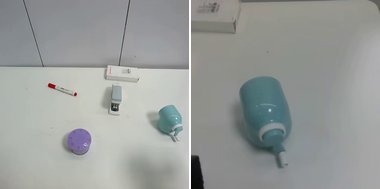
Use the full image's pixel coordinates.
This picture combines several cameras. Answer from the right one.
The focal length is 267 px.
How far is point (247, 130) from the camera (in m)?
0.364
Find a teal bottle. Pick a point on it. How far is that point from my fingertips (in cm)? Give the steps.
Where the fingertips would meet: at (319, 177), depth: about 12.0 cm
Teal bottle: at (265, 113), depth: about 34.2 cm
Ahead = object depth - fingertip depth = 34.2 - 12.0 = 22.2 cm
Right of the fingertips: about -5.9 cm
Down from the fingertips: about -2.4 cm
Total distance = sqrt(ahead^2 + right^2 + down^2) = sqrt(22.2^2 + (-5.9)^2 + (-2.4)^2) = 23.1 cm
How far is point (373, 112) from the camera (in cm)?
44.6
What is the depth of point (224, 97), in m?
0.452
